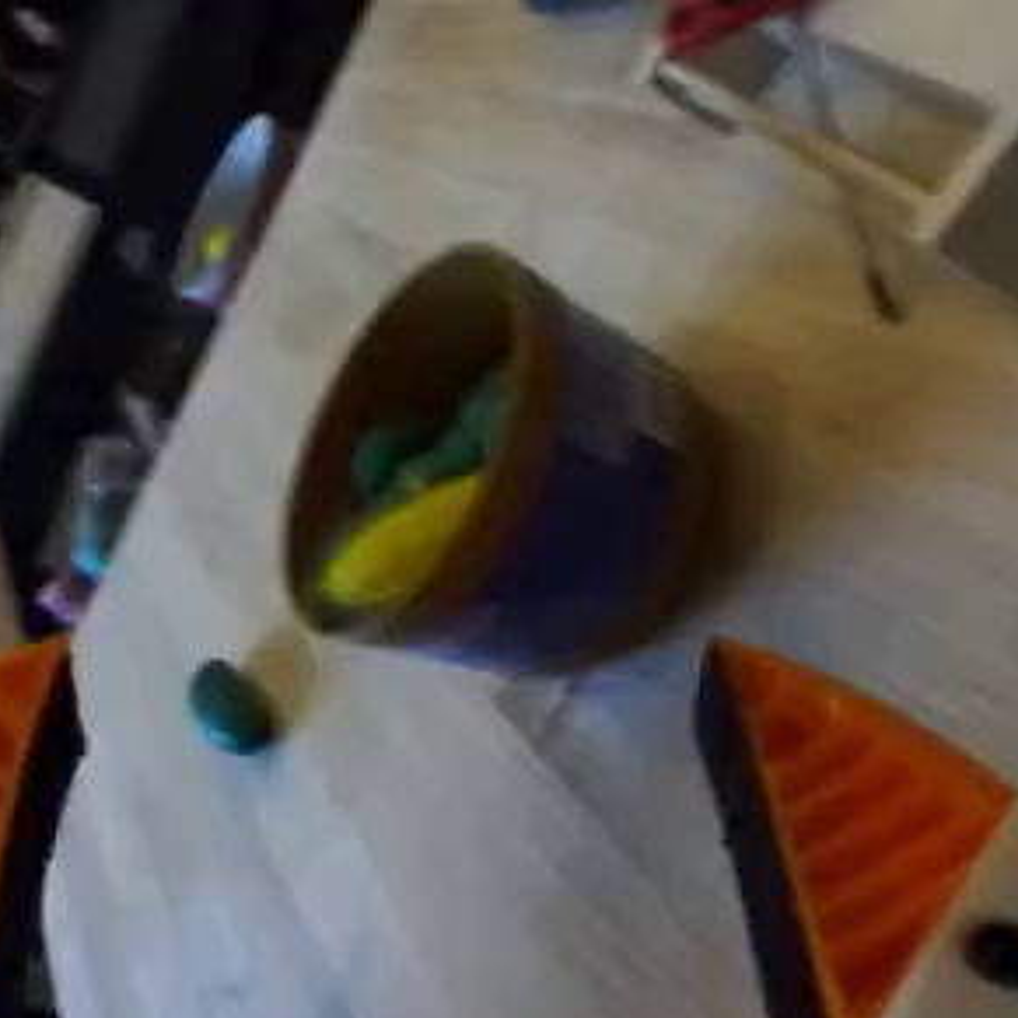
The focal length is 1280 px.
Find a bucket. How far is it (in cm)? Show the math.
Pixel: (554, 582)
Edges: (447, 656), (572, 306)
Size in the image = √((572 - 447)² + (656 - 306)²) = 372 px
Physical size ≈ 11.3 cm
Distance = focal length × physical size / size in the image = 1280 × 11.3 / 372 = 38.9 cm
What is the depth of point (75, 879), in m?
0.843
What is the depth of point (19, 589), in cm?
175.3
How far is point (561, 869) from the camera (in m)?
0.433
